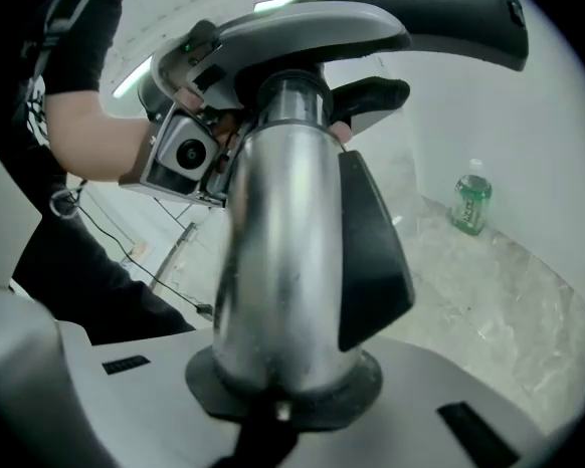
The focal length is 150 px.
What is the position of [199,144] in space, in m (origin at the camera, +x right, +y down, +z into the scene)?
(-0.054, -0.054, 0.074)

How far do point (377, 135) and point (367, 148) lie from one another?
1.444 feet

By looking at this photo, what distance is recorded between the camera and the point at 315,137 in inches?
2.57

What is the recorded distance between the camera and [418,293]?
0.989 ft

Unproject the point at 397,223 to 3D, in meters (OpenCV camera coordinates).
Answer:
(0.377, -0.040, 0.489)

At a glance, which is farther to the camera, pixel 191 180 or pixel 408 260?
pixel 408 260

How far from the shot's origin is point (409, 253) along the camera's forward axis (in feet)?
1.27

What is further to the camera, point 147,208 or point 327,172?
point 147,208

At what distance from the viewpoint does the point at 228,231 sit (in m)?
0.06

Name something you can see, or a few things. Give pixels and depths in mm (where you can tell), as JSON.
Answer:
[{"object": "silver wand tube", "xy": [273, 263], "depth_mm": 49}, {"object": "bottle", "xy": [471, 205]}]

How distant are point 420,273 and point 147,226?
3323 millimetres

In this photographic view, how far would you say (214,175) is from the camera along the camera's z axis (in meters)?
0.10

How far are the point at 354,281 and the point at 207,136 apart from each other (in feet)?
0.35

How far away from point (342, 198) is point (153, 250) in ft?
10.57

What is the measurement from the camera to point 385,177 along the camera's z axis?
29.22 inches

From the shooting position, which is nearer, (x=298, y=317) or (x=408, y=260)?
(x=298, y=317)

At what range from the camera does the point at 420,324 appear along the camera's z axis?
252 mm

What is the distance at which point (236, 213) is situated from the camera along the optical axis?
61mm
